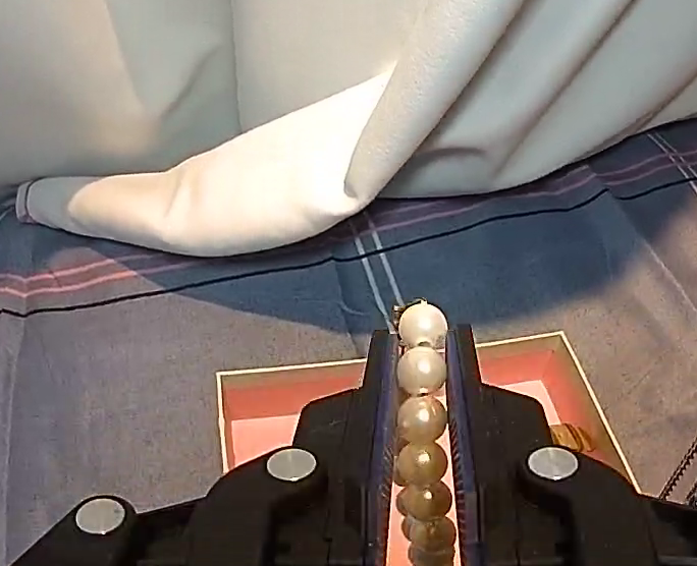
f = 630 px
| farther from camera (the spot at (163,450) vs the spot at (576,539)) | the spot at (163,450) |
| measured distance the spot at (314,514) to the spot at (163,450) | 292 millimeters |
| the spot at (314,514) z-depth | 80 millimeters |
